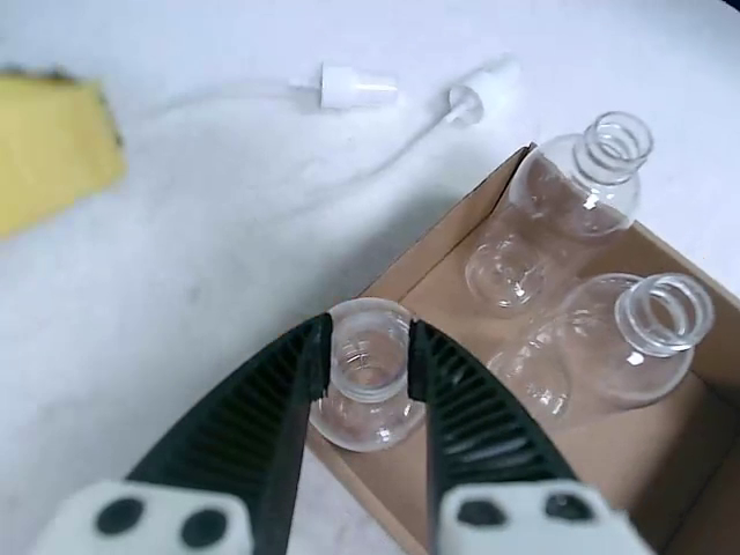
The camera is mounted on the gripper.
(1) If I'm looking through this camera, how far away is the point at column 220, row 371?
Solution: Around 23.9 centimetres
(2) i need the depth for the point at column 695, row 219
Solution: Around 29.7 centimetres
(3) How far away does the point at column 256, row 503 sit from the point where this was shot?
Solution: Around 8.0 centimetres
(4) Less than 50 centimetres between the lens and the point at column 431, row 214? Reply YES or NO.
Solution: YES
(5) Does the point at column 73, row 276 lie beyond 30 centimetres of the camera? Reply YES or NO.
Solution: NO
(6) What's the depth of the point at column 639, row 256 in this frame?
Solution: Around 22.2 centimetres
